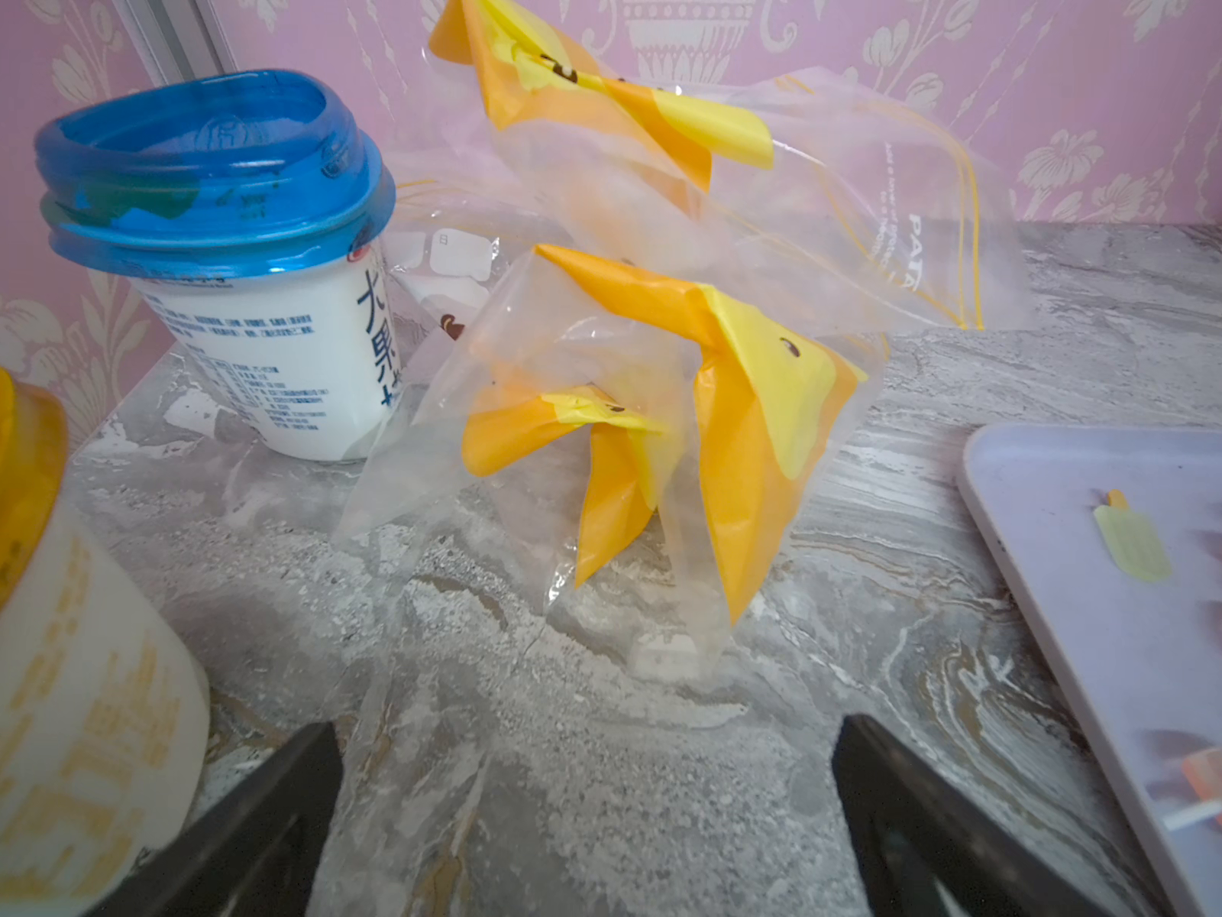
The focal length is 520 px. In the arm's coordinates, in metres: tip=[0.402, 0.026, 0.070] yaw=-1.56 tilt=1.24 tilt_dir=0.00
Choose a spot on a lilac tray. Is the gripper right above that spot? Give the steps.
Lilac tray: pixel (1163, 692)
Going straight down, the gripper lands at: (585, 817)
Offset right in the image ≈ 0.173 m
Offset up in the image ≈ 0.028 m
Image right, in the arm's axes = (cos(yaw), sin(yaw)) = (cos(-1.56), sin(-1.56)) = (0.011, -1.000)
Image up, in the arm's axes = (-sin(yaw), cos(yaw)) = (1.000, 0.011)
Move = offset right * image right + offset up * image up = 0.173 * (0.011, -1.000) + 0.028 * (1.000, 0.011) = (0.030, -0.173) m
New position = tip + move = (0.402, 0.026) + (0.030, -0.173) = (0.432, -0.147) m
Length of the move = sqrt(0.030^2 + (-0.173)^2) = 0.176 m
Lined up (within 0.02 m)? 0.176 >= 0.02, so no
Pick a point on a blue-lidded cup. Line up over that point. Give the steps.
Blue-lidded cup: pixel (221, 192)
Going straight down, the gripper lands at: (585, 817)
Offset right in the image ≈ -0.101 m
Offset up in the image ≈ 0.114 m
Image right, in the arm's axes = (cos(yaw), sin(yaw)) = (cos(-1.56), sin(-1.56)) = (0.011, -1.000)
Image up, in the arm's axes = (-sin(yaw), cos(yaw)) = (1.000, 0.011)
Move = offset right * image right + offset up * image up = -0.101 * (0.011, -1.000) + 0.114 * (1.000, 0.011) = (0.113, 0.102) m
New position = tip + move = (0.402, 0.026) + (0.113, 0.102) = (0.515, 0.128) m
Length of the move = sqrt(0.113^2 + 0.102^2) = 0.152 m
Lined up before the move (within 0.02 m)? 0.152 >= 0.02, so no
